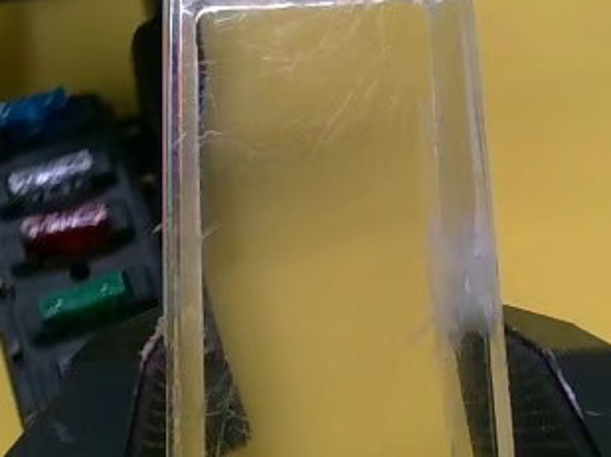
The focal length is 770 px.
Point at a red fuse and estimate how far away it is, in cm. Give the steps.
Location: (76, 232)
Endpoints: (24, 243), (111, 223)
Span in pixels = sqrt((111 - 24)^2 + (243 - 223)^2) = 89 px
Real span: about 2.0 cm
Distance = focal length * real span / span in pixels = 770 * 2.0 / 89 = 17.3 cm
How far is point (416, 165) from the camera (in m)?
0.103
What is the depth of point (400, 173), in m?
0.102
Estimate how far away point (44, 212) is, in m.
0.177
